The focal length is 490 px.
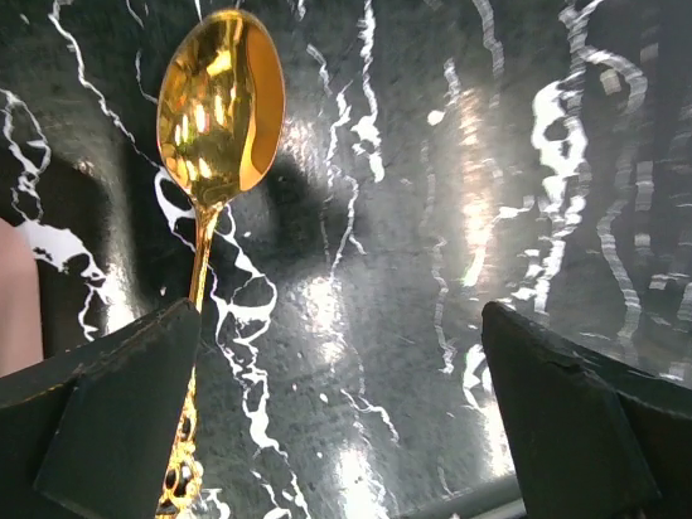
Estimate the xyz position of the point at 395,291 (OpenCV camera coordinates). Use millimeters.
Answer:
(22, 14, 221)

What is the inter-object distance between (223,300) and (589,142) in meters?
0.18

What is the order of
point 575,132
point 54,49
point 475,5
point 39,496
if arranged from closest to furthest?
point 39,496 → point 54,49 → point 475,5 → point 575,132

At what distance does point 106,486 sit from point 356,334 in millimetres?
139

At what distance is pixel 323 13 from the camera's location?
0.18 metres

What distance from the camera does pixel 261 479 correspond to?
22.6cm

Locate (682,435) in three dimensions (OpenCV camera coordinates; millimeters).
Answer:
(44, 23, 64)

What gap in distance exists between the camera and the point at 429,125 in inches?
8.11

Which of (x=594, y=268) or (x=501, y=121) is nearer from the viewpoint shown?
(x=501, y=121)

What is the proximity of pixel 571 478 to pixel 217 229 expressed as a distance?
0.478 ft

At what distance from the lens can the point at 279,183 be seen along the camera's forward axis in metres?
0.19

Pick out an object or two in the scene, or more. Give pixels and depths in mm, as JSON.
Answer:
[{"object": "gold spoon", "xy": [219, 88], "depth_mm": 151}]

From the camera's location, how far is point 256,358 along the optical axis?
0.690 ft

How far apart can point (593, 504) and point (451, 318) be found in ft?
0.49

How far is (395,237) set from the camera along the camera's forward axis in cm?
21.5

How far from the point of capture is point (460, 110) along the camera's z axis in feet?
0.68

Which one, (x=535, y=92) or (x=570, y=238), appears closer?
(x=535, y=92)

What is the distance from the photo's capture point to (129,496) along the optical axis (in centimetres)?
10.1
